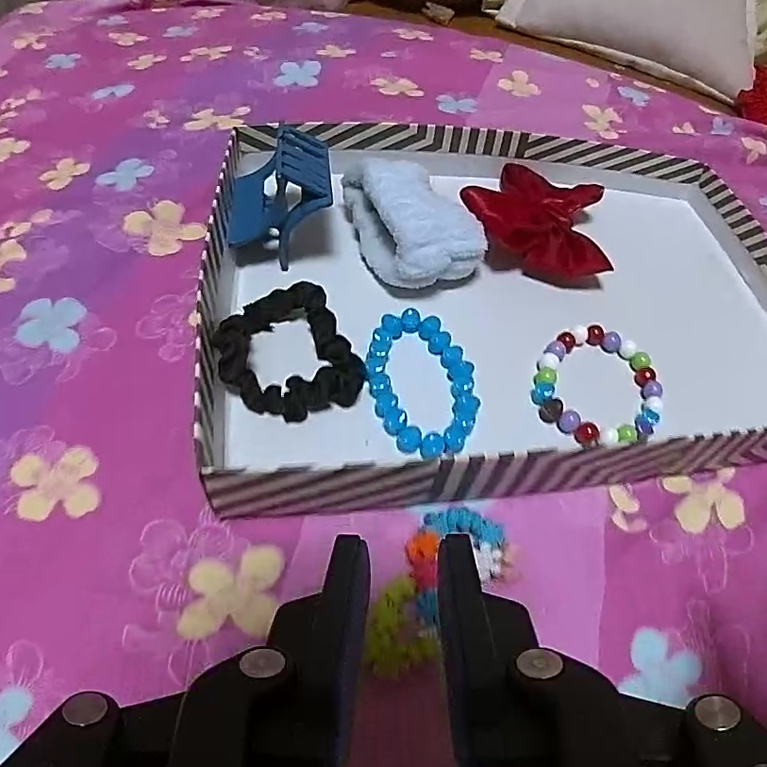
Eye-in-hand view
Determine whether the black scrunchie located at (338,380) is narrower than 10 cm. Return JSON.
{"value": true}
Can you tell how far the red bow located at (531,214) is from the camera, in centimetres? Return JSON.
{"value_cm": 29.6}
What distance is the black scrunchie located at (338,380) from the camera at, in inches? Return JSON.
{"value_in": 9.0}
